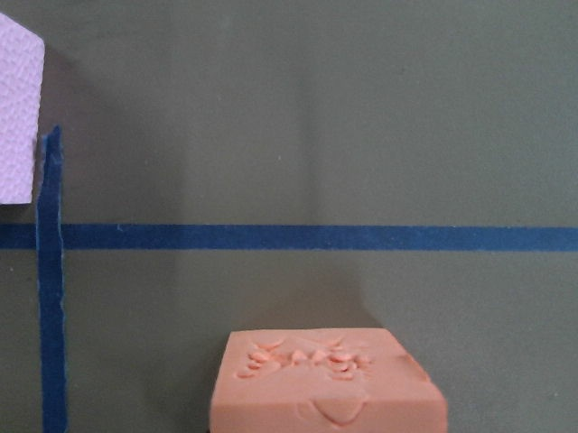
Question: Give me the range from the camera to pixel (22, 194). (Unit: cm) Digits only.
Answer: 15

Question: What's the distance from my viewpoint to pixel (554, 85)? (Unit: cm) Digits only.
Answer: 17

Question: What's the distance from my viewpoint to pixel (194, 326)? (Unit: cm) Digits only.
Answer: 16

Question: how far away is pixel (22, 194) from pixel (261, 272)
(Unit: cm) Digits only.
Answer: 9

